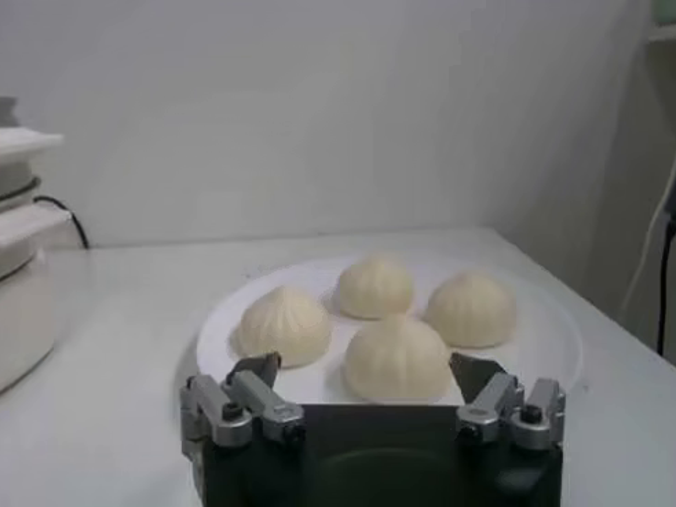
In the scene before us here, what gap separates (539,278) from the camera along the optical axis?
0.544 m

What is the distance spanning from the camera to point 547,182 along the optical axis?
702 mm

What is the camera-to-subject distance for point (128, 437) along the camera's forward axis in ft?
1.022

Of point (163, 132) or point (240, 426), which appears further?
point (163, 132)

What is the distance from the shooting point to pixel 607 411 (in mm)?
316

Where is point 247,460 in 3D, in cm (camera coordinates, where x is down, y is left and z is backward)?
(6.2, 2.7, -13.4)

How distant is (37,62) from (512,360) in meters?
0.689

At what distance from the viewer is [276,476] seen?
12.7 cm

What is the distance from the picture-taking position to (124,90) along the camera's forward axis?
0.624 meters

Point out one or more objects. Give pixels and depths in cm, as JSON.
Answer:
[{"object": "plate", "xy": [547, 331], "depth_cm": 39.2}]

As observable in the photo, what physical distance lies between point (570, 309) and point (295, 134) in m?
0.428

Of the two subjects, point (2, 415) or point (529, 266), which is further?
point (529, 266)

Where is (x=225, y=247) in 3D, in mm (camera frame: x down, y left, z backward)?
(-9, 171, -687)

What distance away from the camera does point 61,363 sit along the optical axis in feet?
1.318

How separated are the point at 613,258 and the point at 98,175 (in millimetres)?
835

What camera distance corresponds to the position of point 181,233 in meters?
0.703

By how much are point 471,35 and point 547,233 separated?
1.094 ft

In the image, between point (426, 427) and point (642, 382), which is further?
point (642, 382)
